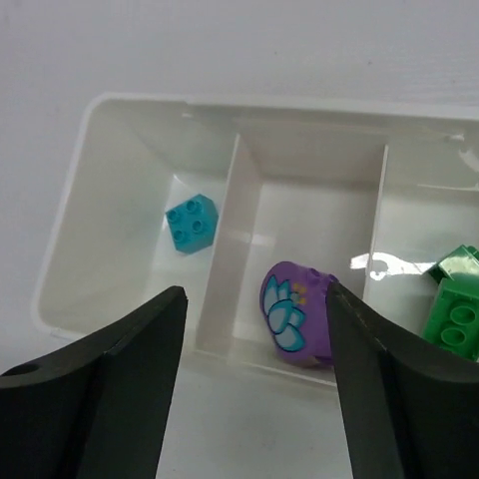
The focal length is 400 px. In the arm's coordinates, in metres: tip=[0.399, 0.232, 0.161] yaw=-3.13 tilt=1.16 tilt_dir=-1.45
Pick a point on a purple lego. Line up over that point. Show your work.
Purple lego: pixel (292, 288)
Going straight down, the gripper lands at: (295, 313)
Error right in the image ≈ -0.001 m
Error up in the image ≈ 0.014 m
Image right, in the arm's axes = (cos(yaw), sin(yaw)) = (cos(-3.13), sin(-3.13)) = (-1.000, -0.012)
Image up, in the arm's axes = (-sin(yaw), cos(yaw)) = (0.012, -1.000)
Move = error right × image right + error up × image up = -0.001 × (-1.000, -0.012) + 0.014 × (0.012, -1.000) = (0.001, -0.014) m
Target = tip + move = (0.399, 0.232) + (0.001, -0.014) = (0.400, 0.218) m
Length of the move = √(0.001² + (-0.014)²) = 0.014 m
Lined up to begin with (within 0.02 m)? 0.014 < 0.02, so yes
